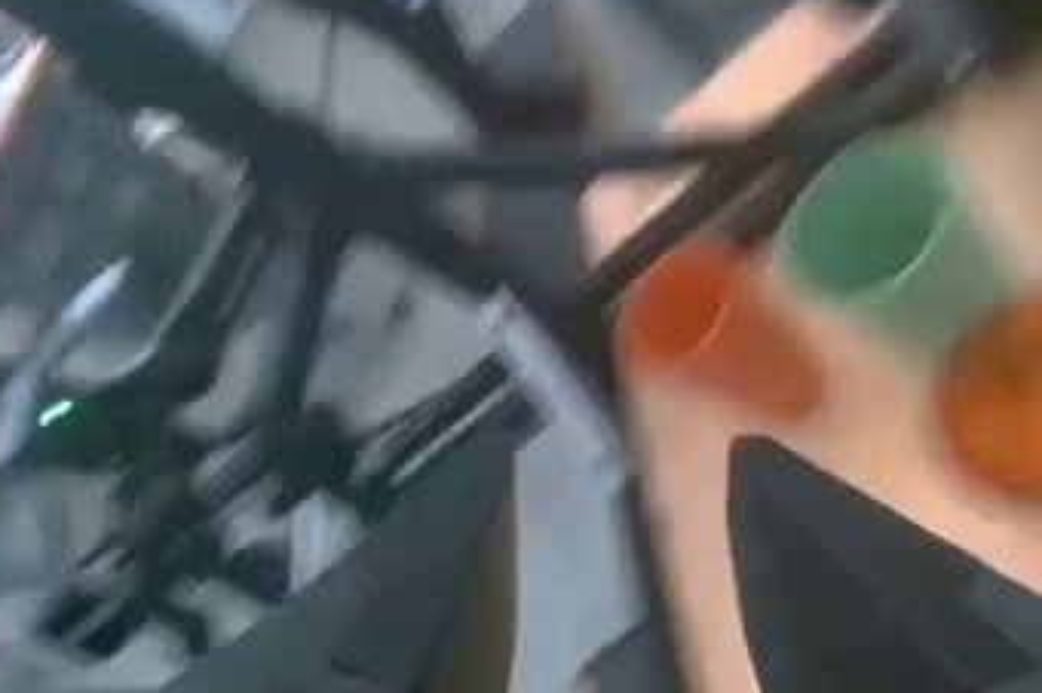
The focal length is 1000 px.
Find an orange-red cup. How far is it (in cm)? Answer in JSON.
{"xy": [706, 332], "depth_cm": 55.3}
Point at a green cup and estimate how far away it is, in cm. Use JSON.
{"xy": [881, 243], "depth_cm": 48.0}
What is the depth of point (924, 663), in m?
0.064
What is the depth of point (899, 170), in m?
0.457
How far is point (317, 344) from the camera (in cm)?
83.1
